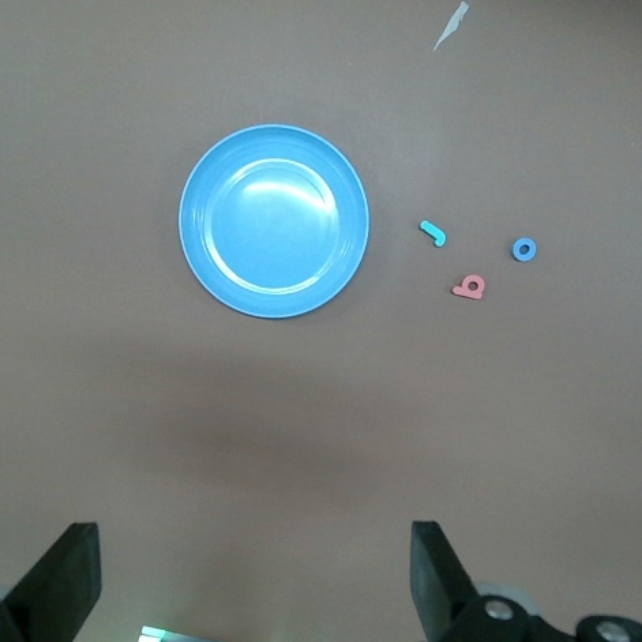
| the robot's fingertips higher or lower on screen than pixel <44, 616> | higher |
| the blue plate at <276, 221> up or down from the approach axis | up |
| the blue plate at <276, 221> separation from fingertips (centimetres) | 44 |
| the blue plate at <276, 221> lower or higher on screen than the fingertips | higher |
